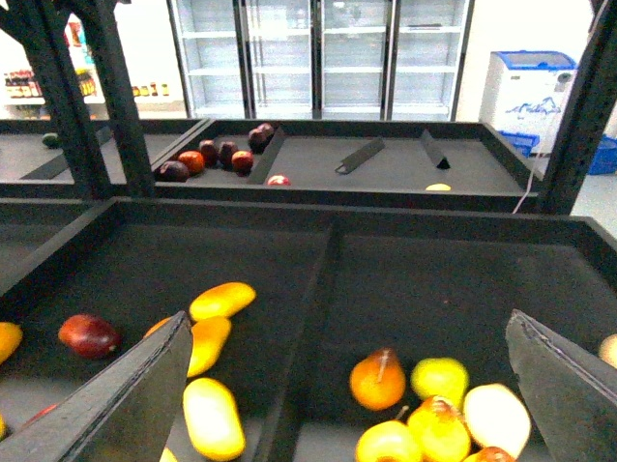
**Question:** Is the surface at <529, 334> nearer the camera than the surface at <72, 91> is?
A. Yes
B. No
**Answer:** A.

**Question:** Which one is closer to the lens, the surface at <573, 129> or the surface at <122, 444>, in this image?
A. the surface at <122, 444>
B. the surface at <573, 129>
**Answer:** A.

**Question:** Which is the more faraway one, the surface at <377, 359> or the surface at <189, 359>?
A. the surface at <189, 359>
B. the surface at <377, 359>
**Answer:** B.

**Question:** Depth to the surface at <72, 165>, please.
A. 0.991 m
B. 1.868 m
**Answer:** A.

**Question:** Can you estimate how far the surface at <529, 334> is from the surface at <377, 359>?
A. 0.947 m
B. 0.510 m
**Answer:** B.

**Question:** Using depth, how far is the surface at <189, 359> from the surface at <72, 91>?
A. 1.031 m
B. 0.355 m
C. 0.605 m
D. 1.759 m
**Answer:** A.

